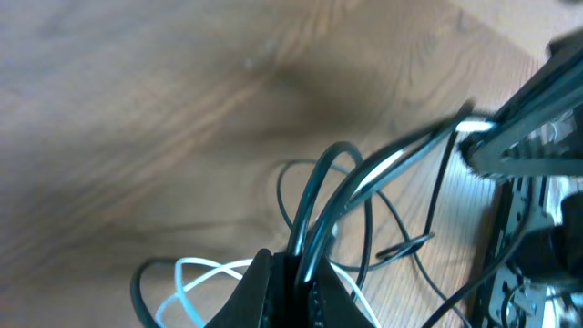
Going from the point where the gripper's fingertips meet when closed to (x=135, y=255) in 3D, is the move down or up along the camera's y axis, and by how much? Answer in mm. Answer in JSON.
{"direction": "down", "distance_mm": 55}

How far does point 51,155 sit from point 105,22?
209 mm

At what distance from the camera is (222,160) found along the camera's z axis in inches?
14.07

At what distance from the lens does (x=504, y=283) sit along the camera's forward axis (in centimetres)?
35.5

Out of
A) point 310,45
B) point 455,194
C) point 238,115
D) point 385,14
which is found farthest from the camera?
point 385,14

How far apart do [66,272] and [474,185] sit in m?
0.524

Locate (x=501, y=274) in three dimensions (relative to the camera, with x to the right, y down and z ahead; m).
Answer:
(0.254, 0.134, 0.358)

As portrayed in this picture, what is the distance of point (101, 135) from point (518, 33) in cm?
87.8

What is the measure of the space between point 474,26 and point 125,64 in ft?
2.431

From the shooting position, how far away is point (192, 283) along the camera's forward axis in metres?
0.289

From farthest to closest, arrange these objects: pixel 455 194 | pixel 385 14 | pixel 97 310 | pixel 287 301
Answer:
pixel 385 14
pixel 455 194
pixel 97 310
pixel 287 301

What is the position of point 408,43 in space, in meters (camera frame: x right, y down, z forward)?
(0.228, -0.241, 0.583)

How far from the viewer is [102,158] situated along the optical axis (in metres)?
0.319

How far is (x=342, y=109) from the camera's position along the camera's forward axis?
1.478 ft

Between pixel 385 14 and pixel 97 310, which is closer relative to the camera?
pixel 97 310

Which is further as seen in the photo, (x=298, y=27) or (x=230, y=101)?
(x=298, y=27)

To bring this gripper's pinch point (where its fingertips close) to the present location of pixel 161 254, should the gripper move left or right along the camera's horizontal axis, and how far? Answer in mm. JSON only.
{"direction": "left", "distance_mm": 130}

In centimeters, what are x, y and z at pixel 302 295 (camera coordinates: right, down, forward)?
(0.2, 3.5, 7.9)

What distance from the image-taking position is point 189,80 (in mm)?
396

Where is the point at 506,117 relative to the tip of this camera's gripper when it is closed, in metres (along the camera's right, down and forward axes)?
(0.108, -0.057, 0.053)

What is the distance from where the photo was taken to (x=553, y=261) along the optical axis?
1.062ft

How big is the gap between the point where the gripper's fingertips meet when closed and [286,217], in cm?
25.2

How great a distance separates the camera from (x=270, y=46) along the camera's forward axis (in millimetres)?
469

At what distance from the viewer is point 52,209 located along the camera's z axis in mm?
284

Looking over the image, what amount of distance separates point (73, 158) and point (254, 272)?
326 mm

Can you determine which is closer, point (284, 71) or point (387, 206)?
point (387, 206)

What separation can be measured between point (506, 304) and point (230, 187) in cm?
34.7
